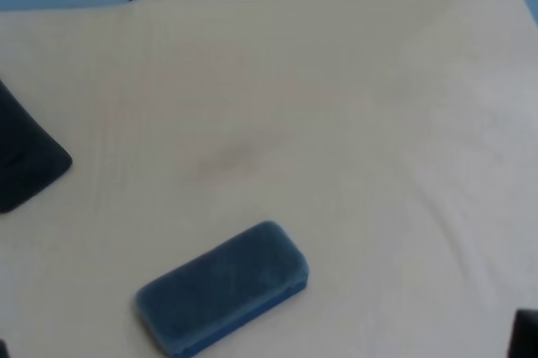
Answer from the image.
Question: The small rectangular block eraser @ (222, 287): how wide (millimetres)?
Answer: 55mm

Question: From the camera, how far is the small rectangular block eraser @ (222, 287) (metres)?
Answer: 0.385m

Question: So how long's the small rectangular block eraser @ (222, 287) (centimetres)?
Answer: 11.2cm

